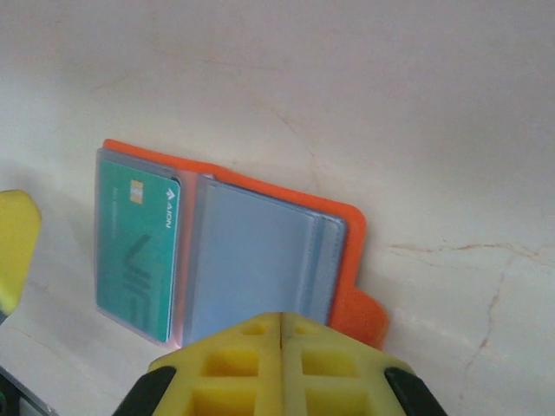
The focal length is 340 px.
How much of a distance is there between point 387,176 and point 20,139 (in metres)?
0.231

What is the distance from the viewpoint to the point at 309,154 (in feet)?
0.434

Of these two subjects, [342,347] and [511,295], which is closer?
[342,347]

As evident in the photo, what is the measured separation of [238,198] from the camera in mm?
143

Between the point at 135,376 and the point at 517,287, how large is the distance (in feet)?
0.687

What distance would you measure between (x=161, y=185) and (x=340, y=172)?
81 millimetres

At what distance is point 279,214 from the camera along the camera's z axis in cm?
13.8

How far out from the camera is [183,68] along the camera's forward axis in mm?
152

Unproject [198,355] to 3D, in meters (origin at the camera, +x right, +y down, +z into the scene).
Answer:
(-0.016, 0.030, 0.069)

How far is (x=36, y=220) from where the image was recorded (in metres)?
0.126

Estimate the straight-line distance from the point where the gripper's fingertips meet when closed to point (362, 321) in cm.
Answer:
5.1

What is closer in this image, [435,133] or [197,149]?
[435,133]

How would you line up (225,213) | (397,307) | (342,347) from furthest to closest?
(225,213), (397,307), (342,347)

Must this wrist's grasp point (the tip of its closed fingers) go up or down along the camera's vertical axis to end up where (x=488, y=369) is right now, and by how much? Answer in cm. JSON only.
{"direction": "down", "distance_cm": 2.2}

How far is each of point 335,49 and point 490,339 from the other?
11.4 cm

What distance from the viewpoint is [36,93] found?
204mm

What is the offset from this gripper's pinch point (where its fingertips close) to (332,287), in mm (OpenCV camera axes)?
(21, -3, 38)

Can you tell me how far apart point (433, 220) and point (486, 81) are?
4.6 cm

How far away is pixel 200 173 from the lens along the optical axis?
0.502 feet

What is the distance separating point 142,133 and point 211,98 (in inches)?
1.79

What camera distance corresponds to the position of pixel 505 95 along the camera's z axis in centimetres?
10.1

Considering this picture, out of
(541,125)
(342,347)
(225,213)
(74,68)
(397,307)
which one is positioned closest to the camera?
(342,347)

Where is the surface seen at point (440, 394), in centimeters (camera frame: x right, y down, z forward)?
(6.1, 7.0, 12.6)

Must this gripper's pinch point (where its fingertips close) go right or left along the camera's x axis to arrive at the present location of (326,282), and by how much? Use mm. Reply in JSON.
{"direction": "right", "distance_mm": 18}

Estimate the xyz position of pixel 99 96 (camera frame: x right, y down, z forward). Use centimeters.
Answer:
(-9.4, -5.9, 18.0)

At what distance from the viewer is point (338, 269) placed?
0.425 feet
